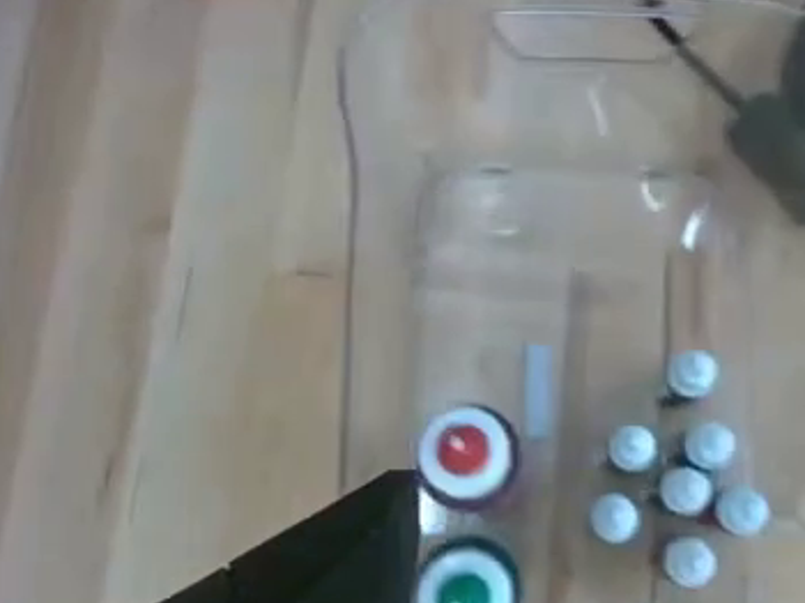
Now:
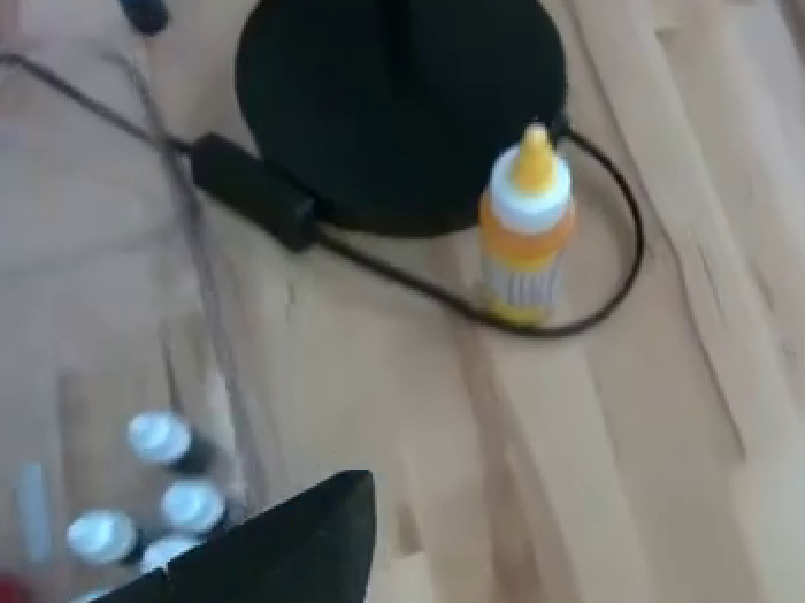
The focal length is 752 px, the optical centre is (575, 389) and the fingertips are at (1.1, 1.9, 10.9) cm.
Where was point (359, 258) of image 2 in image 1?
out of view
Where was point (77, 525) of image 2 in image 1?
[628, 435]
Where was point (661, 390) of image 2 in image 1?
out of view
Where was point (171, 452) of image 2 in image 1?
[702, 390]
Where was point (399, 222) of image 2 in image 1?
out of view
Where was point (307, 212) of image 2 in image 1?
out of view
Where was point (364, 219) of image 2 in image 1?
out of view
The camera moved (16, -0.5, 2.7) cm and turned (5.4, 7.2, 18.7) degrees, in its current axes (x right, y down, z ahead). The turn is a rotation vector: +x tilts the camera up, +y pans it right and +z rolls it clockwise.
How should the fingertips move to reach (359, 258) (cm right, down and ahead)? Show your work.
In image 1: out of view, so can't triangulate
Estimated depth ≈ 33.2 cm
Right of the camera = (x - centre x) × depth / focal length = (359 - 575) × 33.2 / 752 = -9.5 cm
Down from the camera = (y - centre y) × depth / focal length = (258 - 389) × 33.2 / 752 = -5.8 cm
Offset = (right, down, depth) - fingertips = (-9.5, -5.8, 33.2) - (1.1, 1.9, 10.9) = (-10.6, -7.7, 22.3) cm
Would the fingertips close on that exact spot? no
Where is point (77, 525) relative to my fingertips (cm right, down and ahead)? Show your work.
In image 1: (628, 435)
Lens distortion: small
With the camera's turn undone = (628, 435) rotated by (-5.4, -7.2, -18.7) degrees = (559, 501)
Parallax in x = 559 - 77 = 482 px
Pixels from centre = 559 - 575 = -16 px
Depth = (focal length × move right - pixels from centre × move ahead) / parallax = (752 × 16 - (-16) × 2.7) / 482 = (12032 - (-43.2)) / 482 = 12075.2 / 482 = 25.1 cm
Right of the camera ≈ -16.8 cm
Down from the camera ≈ 4.6 cm
Offset = (right, down, depth) - fingertips = (-16.8, 4.6, 25.1) - (1.1, 1.9, 10.9) = (-17.9, 2.7, 14.2) cm
Would the fingertips close on that exact spot? no
